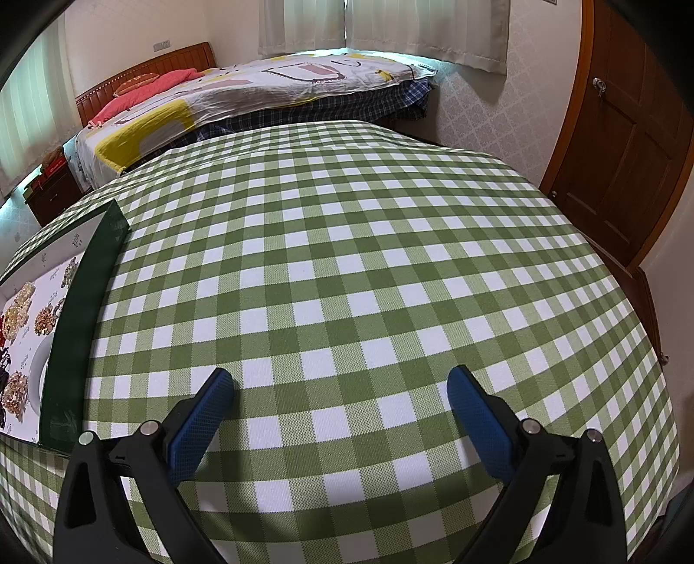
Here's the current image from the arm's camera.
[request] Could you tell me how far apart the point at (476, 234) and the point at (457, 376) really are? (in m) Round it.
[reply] 0.12
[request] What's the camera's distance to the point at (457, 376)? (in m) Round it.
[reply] 0.10
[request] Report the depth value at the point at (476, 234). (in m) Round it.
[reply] 0.17
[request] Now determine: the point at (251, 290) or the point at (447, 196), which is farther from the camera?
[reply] point at (447, 196)
